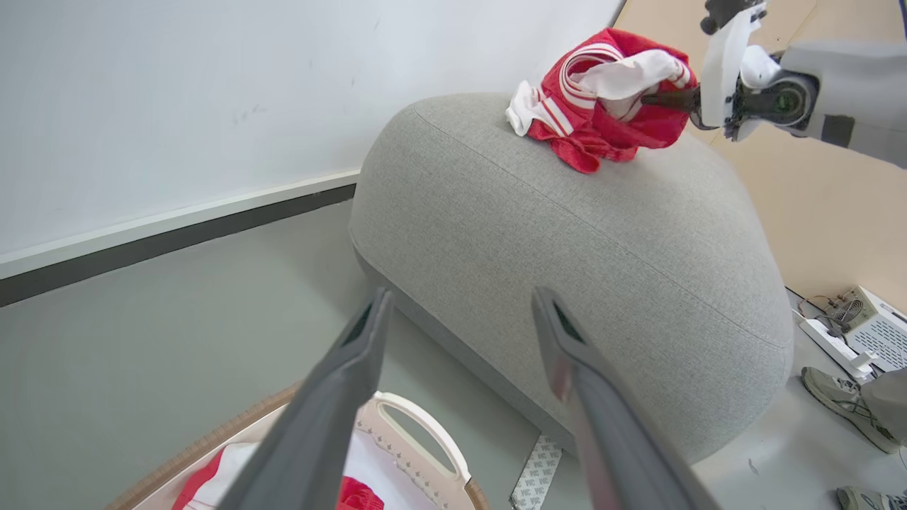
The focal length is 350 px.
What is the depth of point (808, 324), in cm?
111.6
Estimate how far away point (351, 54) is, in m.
0.573
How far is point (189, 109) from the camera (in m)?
0.435
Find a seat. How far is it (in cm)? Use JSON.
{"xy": [566, 233], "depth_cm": 35.8}
